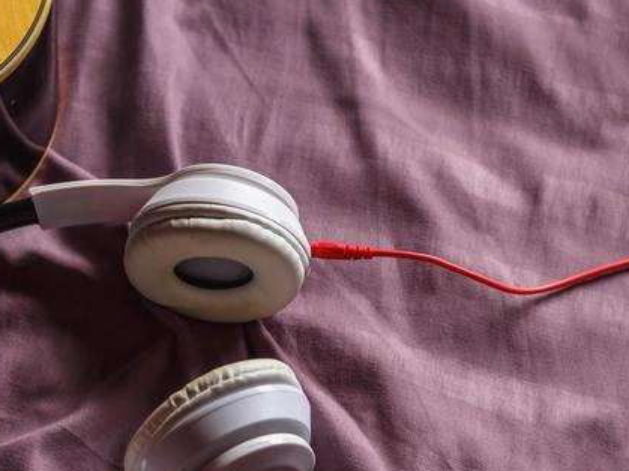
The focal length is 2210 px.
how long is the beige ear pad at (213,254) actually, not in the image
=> 6.9cm
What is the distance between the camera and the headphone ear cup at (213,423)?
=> 78.7cm
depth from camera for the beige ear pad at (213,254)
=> 83.5cm
